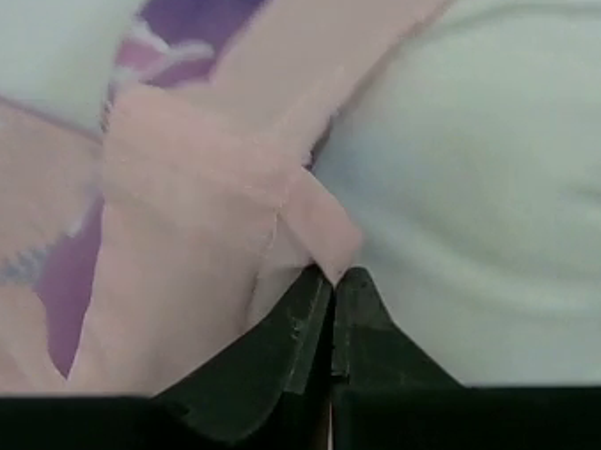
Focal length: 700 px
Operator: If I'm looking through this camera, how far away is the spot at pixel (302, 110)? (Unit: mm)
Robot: It's 159 millimeters away.
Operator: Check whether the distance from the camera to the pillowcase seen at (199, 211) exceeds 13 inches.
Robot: No
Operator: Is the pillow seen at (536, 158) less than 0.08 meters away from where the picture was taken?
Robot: No
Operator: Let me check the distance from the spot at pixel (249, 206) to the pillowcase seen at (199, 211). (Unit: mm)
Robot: approx 12 millimeters
